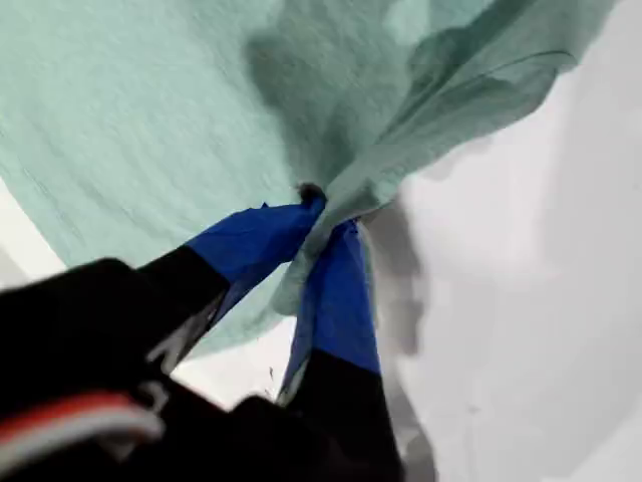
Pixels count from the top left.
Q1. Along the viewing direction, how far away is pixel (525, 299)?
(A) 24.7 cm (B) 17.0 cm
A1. (A)

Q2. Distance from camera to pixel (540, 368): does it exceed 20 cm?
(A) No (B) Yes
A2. (B)

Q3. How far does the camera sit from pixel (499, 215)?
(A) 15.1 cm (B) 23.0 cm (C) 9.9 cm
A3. (B)

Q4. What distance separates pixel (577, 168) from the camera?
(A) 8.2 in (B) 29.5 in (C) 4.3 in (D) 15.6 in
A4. (A)

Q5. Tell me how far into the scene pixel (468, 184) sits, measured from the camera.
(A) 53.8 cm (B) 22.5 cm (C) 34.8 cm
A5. (B)

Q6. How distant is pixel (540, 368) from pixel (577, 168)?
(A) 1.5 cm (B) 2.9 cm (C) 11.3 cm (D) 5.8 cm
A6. (C)

